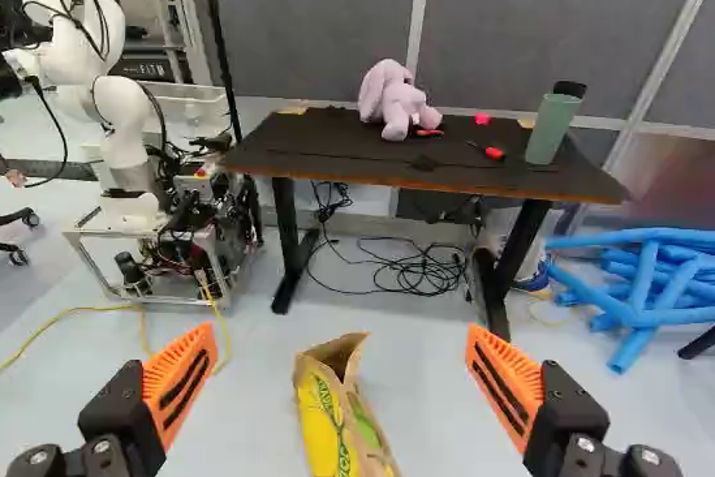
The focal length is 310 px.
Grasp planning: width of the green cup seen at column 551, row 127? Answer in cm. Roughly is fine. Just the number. 9
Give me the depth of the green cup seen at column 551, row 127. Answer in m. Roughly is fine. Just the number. 0.81
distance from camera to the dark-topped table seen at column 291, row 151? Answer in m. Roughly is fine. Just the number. 0.95
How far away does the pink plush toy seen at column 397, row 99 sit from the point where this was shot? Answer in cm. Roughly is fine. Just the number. 99
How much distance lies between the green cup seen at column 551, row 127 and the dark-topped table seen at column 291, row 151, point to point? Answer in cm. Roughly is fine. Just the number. 72
